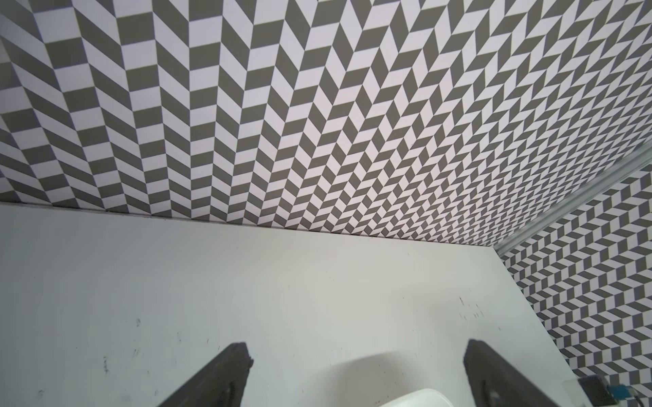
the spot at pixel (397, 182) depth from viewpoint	18 in.
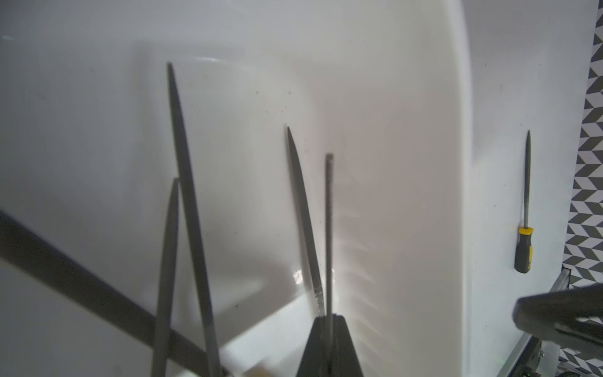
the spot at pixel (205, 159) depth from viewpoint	3 in.
